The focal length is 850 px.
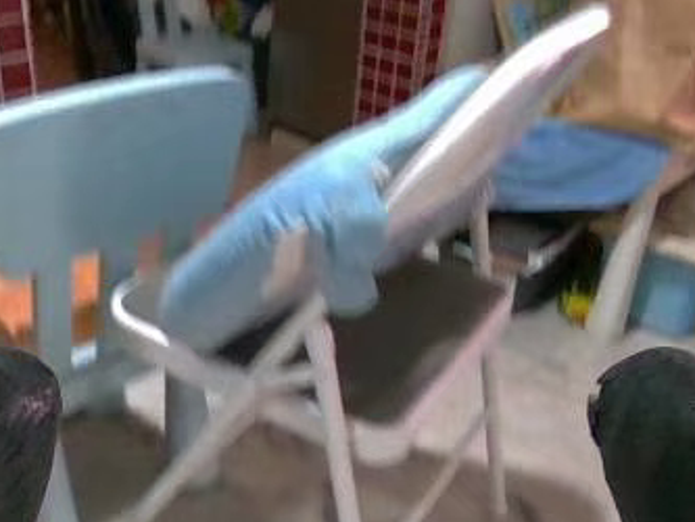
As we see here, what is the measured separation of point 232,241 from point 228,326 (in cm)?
9.2

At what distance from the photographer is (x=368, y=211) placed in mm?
684

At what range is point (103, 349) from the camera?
1051mm

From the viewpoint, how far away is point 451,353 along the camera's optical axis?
0.937 meters

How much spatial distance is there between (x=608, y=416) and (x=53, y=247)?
35.04 inches

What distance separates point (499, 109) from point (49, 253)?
1.671 ft

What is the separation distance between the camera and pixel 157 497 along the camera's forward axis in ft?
3.157

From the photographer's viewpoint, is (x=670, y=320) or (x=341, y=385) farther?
(x=670, y=320)

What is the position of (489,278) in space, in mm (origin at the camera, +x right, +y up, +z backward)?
(180, -25, -1113)

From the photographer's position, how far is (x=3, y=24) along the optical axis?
1113mm

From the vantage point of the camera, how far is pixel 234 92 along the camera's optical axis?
103.1 centimetres

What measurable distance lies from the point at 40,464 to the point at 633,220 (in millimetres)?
1629

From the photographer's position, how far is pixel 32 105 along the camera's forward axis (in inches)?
33.49

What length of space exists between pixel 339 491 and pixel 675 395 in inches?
30.26

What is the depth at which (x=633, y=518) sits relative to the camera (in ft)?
0.316

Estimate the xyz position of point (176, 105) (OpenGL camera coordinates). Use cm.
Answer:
(-19.8, 17.8, -97.2)

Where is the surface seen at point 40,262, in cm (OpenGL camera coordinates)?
(-34.1, 0.0, -91.0)

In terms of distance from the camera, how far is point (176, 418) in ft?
3.924

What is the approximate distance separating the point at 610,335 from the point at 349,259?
3.739 ft
